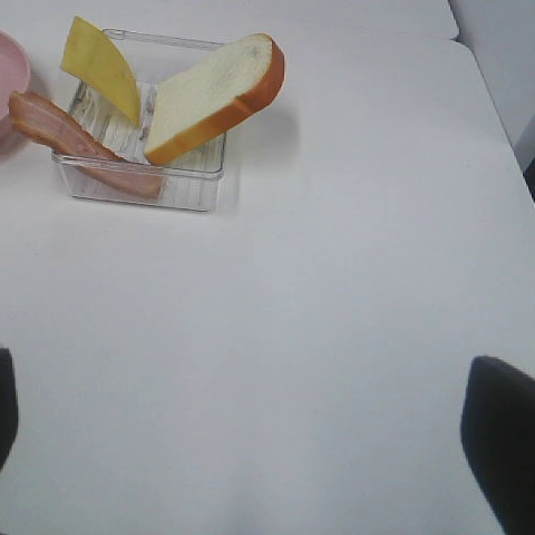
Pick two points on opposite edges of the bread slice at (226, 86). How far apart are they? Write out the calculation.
Actual span ≈ 13.1 cm
Edge pixels: (149, 133), (283, 53)
Span in pixels = √((283 - 149)² + (133 - 53)²) = 156 px
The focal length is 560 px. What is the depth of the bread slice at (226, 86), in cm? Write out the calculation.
Distance from the camera = focal length × actual span / span in pixels = 560 × 13.1 / 156 = 47.0 cm
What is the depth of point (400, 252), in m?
0.45
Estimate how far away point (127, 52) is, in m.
0.55
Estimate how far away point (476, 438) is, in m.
0.12
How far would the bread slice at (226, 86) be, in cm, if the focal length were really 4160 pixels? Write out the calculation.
Distance from the camera = focal length × actual span / span in pixels = 4160 × 13.1 / 156 = 349.3 cm
